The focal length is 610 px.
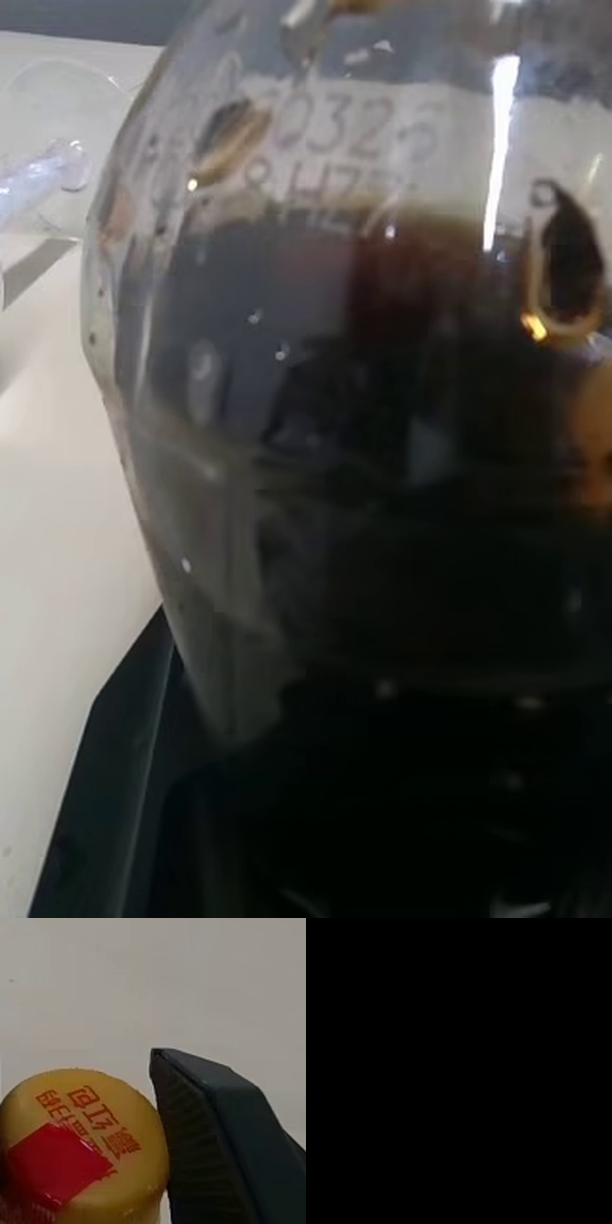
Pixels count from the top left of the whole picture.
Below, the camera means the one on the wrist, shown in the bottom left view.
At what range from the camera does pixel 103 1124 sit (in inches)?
3.51

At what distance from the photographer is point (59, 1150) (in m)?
0.084

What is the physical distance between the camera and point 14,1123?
3.40 inches

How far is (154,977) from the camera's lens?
1.427ft

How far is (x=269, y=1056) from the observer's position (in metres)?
0.380

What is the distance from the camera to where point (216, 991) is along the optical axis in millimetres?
428

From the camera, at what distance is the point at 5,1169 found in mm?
82

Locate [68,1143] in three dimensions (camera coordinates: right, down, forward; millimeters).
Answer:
(-12, 10, 85)

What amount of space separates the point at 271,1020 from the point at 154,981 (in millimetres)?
81

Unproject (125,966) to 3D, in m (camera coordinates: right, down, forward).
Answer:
(-0.020, -0.076, 0.443)

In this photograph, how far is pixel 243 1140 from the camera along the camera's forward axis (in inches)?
2.97

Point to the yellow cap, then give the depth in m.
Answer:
[79,1138], 0.086 m
